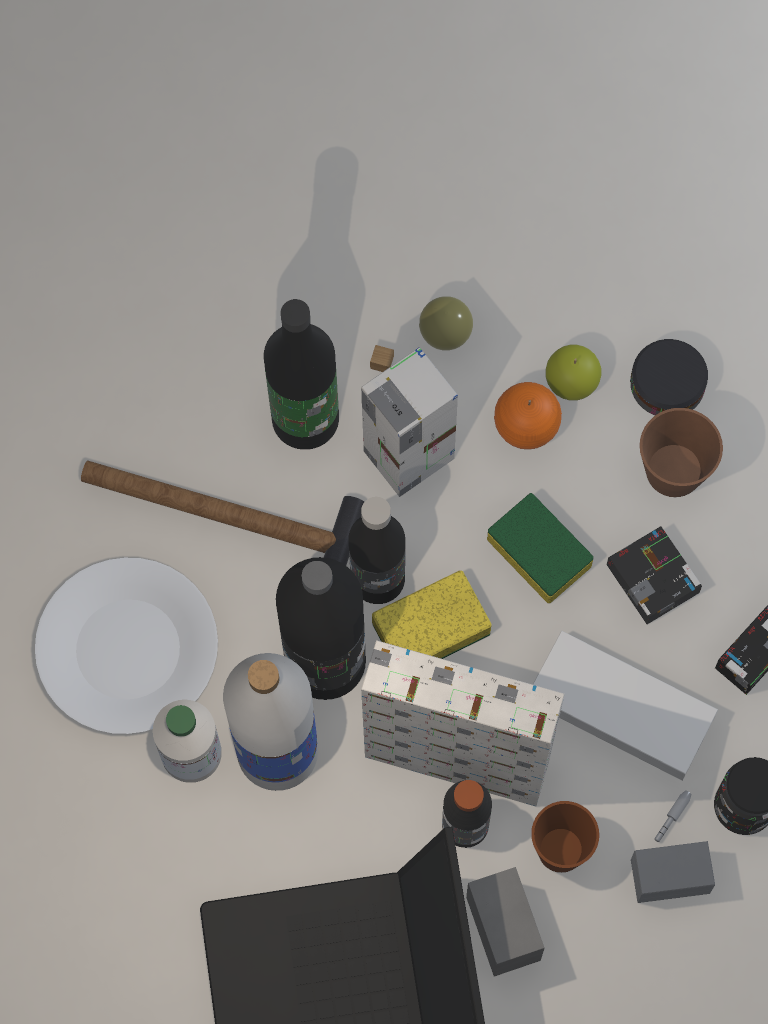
Tell me how far into the scene the bottle near 301,380 sits, measured from the camera.
Close to 275 centimetres.
Camera-to-block near 504,921 range?
Close to 268 centimetres.
What's the depth to the box near 626,705?
Maybe 281 centimetres.
